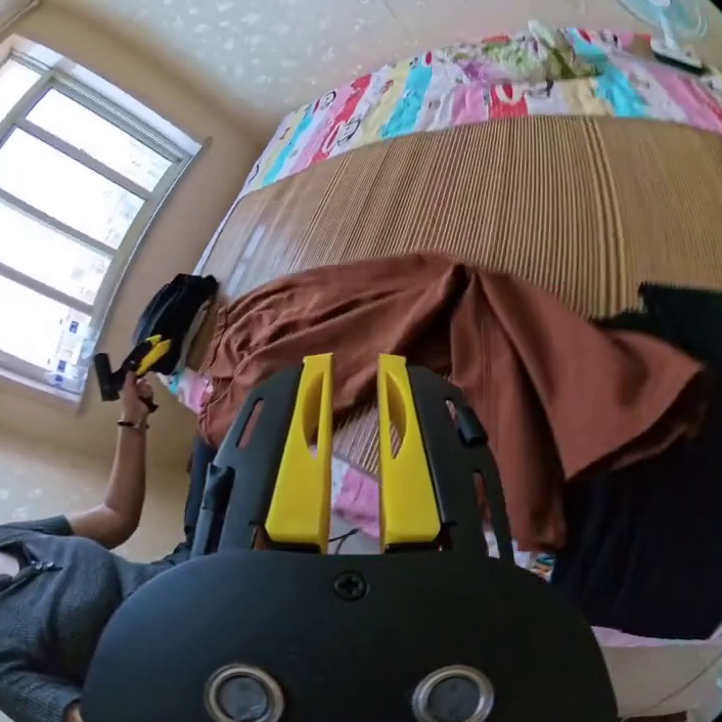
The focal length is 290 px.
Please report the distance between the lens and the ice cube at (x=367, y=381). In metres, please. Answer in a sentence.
This photo doesn't show any ice cube.

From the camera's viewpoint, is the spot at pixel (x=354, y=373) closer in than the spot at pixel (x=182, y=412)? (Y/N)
Y

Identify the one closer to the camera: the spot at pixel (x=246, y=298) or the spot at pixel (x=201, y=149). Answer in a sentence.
Comparing how far the spot at pixel (x=246, y=298) and the spot at pixel (x=201, y=149) are from the camera, the nearer is the spot at pixel (x=246, y=298).

